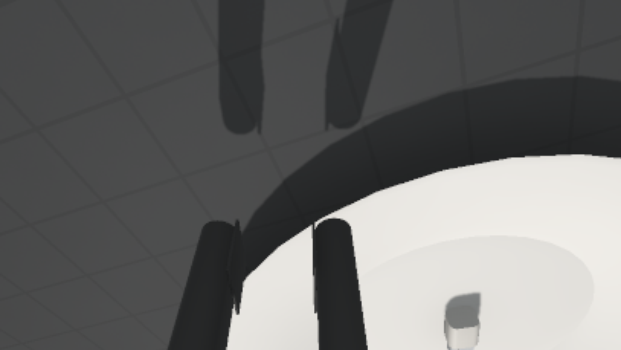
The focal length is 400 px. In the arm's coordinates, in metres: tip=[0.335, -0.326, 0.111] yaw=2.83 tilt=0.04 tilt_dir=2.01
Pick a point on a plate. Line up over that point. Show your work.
Plate: at (508, 251)
Going straight down, the gripper lands at: (279, 176)
Error right in the image ≈ 0.095 m
Error up in the image ≈ -0.042 m
Image right, in the arm's axes = (cos(yaw), sin(yaw)) = (cos(2.83), sin(2.83)) = (-0.952, 0.307)
Image up, in the arm's axes = (-sin(yaw), cos(yaw)) = (-0.307, -0.952)
Move = error right × image right + error up × image up = 0.095 × (-0.952, 0.307) + (-0.042) × (-0.307, -0.952) = (-0.078, 0.069) m
Target = tip + move = (0.335, -0.326) + (-0.078, 0.069) = (0.257, -0.257) m
Distance to move = √((-0.078)² + 0.069²) = 0.104 m
Already lined up (within 0.02 m)? 0.104 ≥ 0.02, so no
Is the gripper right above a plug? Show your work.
Plug: at (461, 332)
Going straight down, the gripper lands at: (279, 176)
Error right in the image ≈ 0.081 m
Error up in the image ≈ -0.084 m
Image right, in the arm's axes = (cos(yaw), sin(yaw)) = (cos(2.83), sin(2.83)) = (-0.952, 0.307)
Image up, in the arm's axes = (-sin(yaw), cos(yaw)) = (-0.307, -0.952)
Move = error right × image right + error up × image up = 0.081 × (-0.952, 0.307) + (-0.084) × (-0.307, -0.952) = (-0.051, 0.105) m
Target = tip + move = (0.335, -0.326) + (-0.051, 0.105) = (0.284, -0.221) m
Distance to move = √((-0.051)² + 0.105²) = 0.117 m
Lined up (within 0.02 m)? 0.117 ≥ 0.02, so no
